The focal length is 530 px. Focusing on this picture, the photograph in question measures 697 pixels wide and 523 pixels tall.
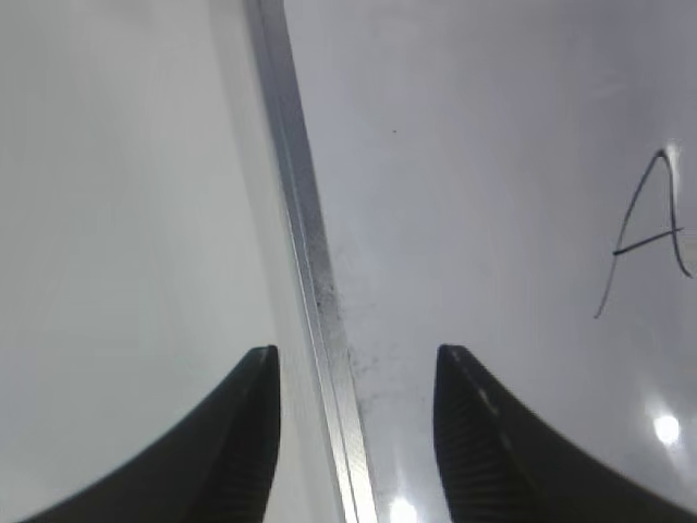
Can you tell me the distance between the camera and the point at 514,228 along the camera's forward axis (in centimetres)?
27.4

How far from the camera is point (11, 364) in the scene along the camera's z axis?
0.240 meters

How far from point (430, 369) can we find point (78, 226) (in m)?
0.181

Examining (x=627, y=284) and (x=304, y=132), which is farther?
(x=627, y=284)

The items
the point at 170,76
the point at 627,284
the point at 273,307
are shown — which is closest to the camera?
the point at 170,76

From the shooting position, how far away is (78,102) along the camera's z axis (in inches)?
9.05

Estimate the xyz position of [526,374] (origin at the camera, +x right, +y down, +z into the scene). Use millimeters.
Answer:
(95, 70, 287)

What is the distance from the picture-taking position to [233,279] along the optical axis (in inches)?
9.96

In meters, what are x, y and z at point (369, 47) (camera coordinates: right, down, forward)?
(0.010, -0.090, 0.248)

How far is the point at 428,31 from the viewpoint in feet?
0.825

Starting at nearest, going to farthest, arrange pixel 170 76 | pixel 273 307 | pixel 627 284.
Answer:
pixel 170 76 → pixel 273 307 → pixel 627 284

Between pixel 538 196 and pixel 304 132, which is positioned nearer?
pixel 304 132

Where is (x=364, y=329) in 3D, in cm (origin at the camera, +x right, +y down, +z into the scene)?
(0.8, 4.3, 26.7)

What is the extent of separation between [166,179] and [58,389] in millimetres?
108

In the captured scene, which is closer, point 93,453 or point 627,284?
point 93,453

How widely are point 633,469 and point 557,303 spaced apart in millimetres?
113

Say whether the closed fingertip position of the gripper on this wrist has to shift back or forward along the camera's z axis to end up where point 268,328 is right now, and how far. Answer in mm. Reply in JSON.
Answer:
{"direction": "forward", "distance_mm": 139}

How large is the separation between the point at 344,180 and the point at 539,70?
111mm

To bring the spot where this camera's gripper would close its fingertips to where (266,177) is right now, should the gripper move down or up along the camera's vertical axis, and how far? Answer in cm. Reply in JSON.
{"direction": "up", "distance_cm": 6.3}

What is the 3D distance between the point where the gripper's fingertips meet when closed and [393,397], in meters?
0.163

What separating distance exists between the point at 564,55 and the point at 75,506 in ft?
0.901

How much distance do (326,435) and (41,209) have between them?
6.68 inches

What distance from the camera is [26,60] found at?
0.734ft

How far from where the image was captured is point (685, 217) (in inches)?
11.49

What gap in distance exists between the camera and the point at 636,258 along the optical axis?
290 millimetres

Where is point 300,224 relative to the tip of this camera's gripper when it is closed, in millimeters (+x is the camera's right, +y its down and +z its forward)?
(-25, -41, 133)

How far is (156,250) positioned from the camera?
24.5 centimetres
